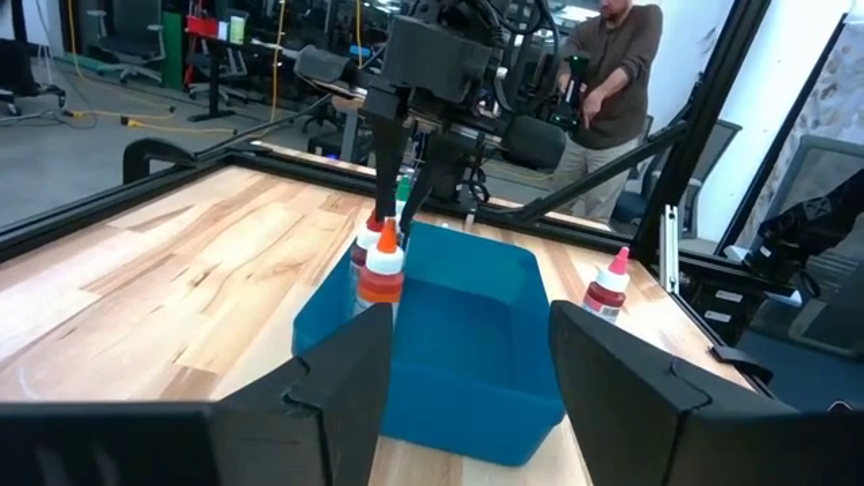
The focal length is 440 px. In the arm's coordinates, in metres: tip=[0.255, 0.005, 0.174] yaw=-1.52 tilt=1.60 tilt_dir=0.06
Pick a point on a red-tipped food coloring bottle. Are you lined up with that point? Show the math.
Red-tipped food coloring bottle: at (604, 296)
Spot straight below the gripper: below the image
Gap right in the image ≈ 0.169 m
Gap up in the image ≈ 0.276 m
Image right, in the arm's axes = (cos(yaw), sin(yaw)) = (cos(-1.52), sin(-1.52)) = (0.051, -0.999)
Image up, in the arm's axes = (-sin(yaw), cos(yaw)) = (0.999, 0.051)
Move = gap right × image right + gap up × image up = 0.169 × (0.051, -0.999) + 0.276 × (0.999, 0.051) = (0.284, -0.155) m
New position = tip + move = (0.255, 0.005) + (0.284, -0.155) = (0.539, -0.150) m
Length of the move = √(0.284² + (-0.155)²) = 0.324 m
Lined up (within 0.02 m)? 0.324 ≥ 0.02, so no
